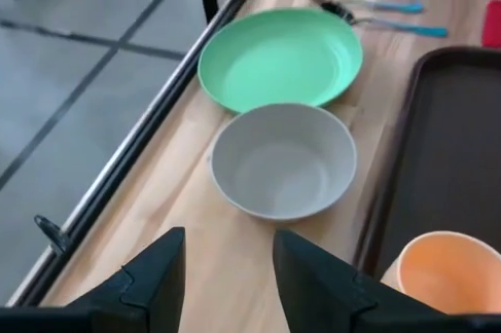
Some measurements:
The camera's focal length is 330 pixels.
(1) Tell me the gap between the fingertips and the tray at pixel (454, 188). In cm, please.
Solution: 40.8cm.
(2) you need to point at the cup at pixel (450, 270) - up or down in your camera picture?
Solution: Down.
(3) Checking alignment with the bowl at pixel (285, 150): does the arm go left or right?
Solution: Right.
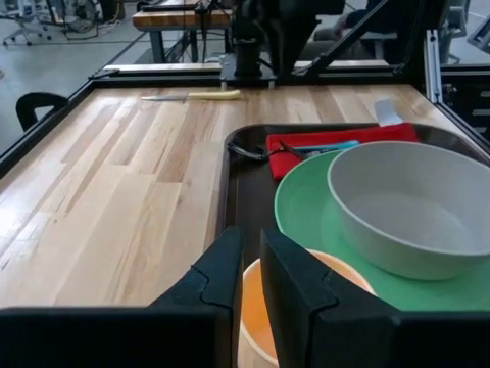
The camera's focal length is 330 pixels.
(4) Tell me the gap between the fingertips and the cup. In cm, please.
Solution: 12.6cm.
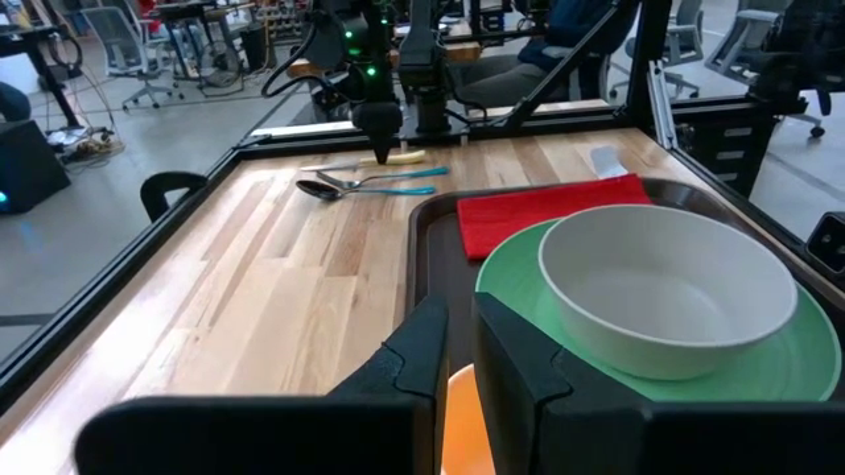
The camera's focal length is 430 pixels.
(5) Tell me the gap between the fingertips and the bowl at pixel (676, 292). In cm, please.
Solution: 34.1cm.
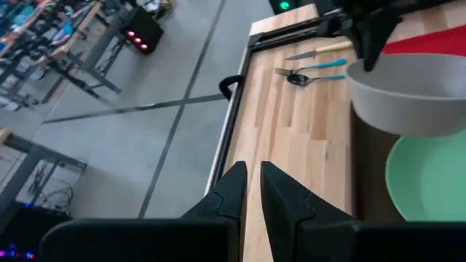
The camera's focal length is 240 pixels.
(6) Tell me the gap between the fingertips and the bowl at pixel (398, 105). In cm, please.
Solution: 22.2cm.
